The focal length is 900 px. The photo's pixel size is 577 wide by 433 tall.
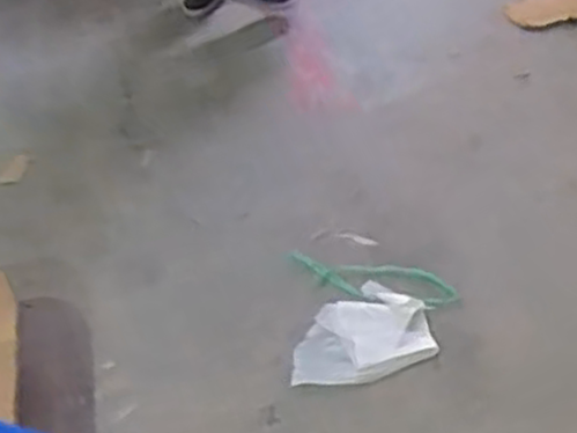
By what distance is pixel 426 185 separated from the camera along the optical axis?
6.280 ft

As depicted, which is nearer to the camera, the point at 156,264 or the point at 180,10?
the point at 156,264

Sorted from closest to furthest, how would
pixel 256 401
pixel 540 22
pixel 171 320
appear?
1. pixel 256 401
2. pixel 171 320
3. pixel 540 22

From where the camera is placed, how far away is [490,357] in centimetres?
161.1

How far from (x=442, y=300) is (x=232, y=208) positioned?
0.473m

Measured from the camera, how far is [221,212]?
186.0 centimetres

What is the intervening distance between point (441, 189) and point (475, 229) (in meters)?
0.128

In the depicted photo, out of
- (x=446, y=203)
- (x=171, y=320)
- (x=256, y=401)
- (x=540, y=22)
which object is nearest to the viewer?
(x=256, y=401)

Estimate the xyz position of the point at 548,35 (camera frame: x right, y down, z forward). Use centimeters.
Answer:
(64.3, -44.8, 219.5)

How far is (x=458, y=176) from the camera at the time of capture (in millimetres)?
1933

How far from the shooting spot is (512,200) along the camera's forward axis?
74.36 inches

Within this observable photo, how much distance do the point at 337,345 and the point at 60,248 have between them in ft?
1.952

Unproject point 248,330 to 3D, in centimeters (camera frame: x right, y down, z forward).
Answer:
(-7.6, 21.3, 168.5)

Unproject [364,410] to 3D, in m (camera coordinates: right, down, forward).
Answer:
(0.134, 0.340, 1.571)

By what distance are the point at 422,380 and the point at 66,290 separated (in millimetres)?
702

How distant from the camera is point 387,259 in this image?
5.847 feet

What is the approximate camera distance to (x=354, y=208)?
187.2 cm

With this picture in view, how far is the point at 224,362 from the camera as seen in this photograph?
5.368ft

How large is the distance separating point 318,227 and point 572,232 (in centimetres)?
52.2

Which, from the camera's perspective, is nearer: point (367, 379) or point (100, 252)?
point (367, 379)

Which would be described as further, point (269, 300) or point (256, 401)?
point (269, 300)

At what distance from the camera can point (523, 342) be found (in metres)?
1.626

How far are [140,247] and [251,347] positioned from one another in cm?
33.2
